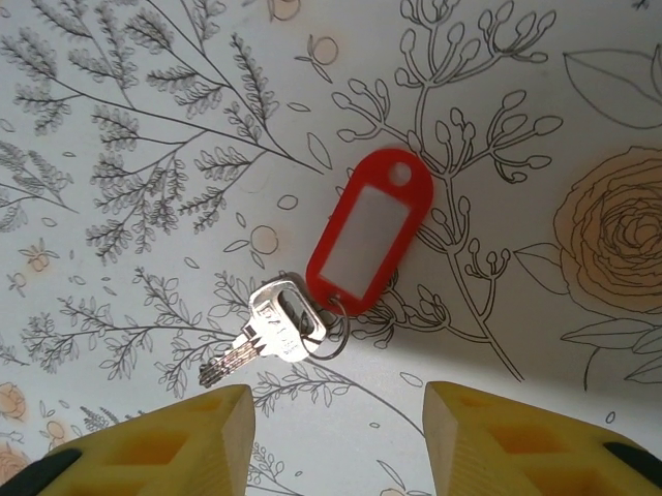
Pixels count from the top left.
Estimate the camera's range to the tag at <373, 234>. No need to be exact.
approximately 0.11 metres
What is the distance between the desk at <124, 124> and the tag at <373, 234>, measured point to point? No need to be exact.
approximately 0.09 metres
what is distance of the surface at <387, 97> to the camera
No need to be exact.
approximately 0.10 metres
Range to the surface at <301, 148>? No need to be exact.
approximately 0.11 metres
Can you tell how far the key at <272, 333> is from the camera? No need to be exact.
approximately 0.12 metres
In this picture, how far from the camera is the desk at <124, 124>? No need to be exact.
approximately 0.13 metres
